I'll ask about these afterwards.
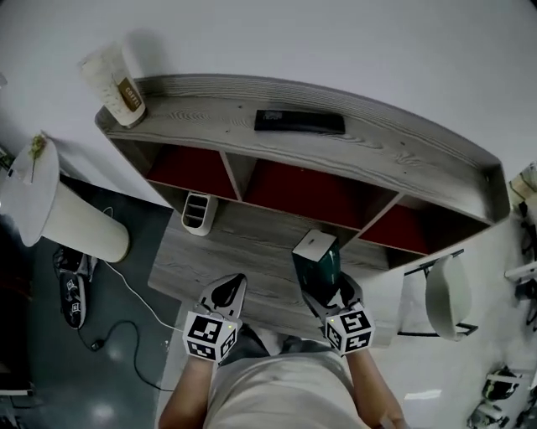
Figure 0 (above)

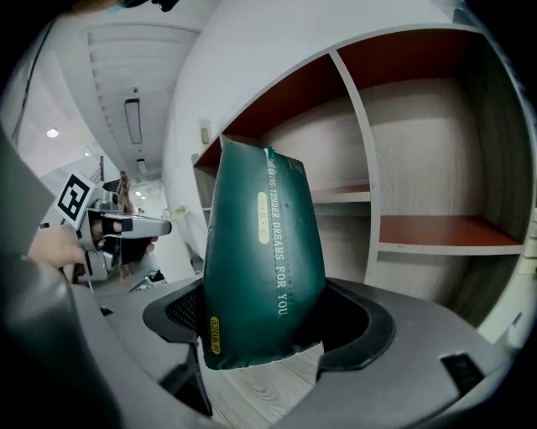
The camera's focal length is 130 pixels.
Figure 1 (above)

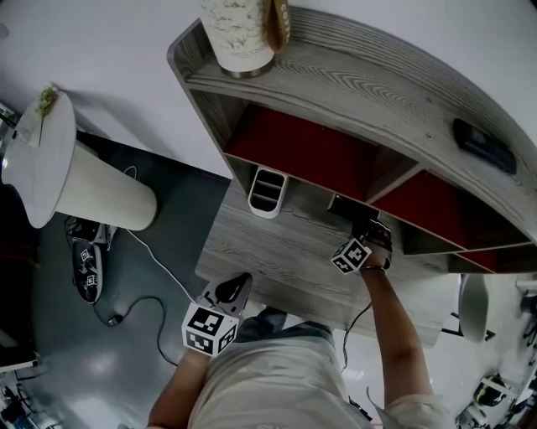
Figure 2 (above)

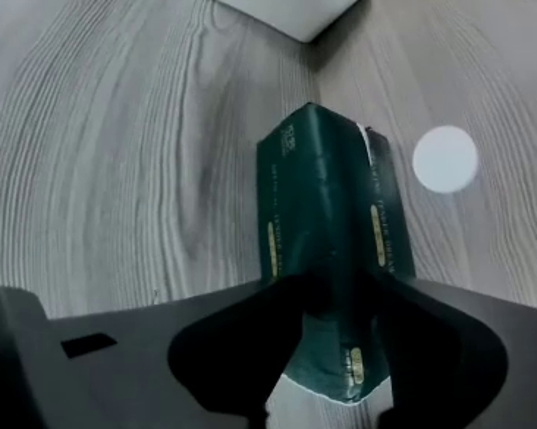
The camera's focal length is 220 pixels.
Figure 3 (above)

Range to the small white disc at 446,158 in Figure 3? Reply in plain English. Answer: 4.4 inches from the camera.
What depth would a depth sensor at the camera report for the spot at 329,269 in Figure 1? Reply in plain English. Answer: Looks like 13.2 inches.
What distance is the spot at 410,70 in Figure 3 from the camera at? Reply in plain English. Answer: It's 4.9 inches away.
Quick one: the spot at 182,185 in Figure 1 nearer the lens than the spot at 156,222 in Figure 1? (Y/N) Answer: N
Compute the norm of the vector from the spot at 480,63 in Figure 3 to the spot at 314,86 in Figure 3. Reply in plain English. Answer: I'd say 6.8 inches.
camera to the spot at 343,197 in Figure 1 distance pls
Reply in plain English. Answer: Estimated at 5.9 inches.
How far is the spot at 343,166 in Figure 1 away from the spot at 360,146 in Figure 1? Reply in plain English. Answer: Just about 2.3 inches.
